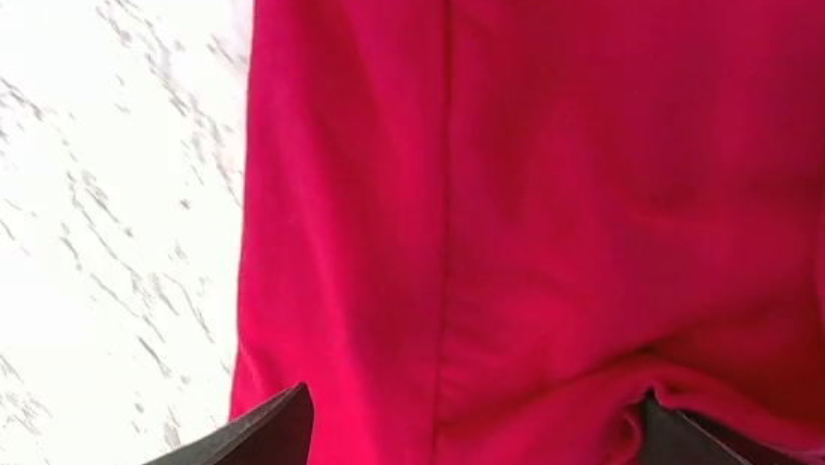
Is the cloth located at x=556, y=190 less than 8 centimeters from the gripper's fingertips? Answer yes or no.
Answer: yes
